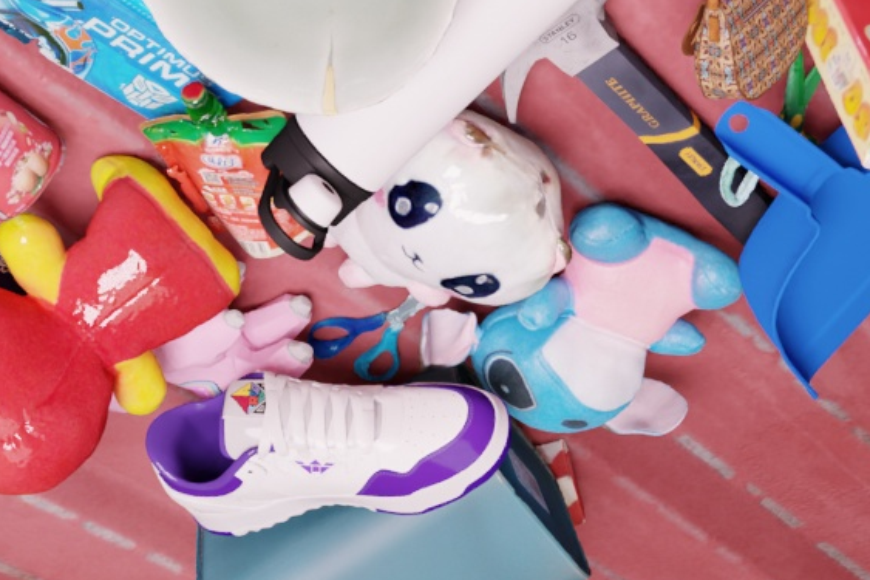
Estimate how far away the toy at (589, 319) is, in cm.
96.5
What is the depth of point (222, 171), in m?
0.818
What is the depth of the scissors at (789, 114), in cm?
87.8
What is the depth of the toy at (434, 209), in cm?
88.2
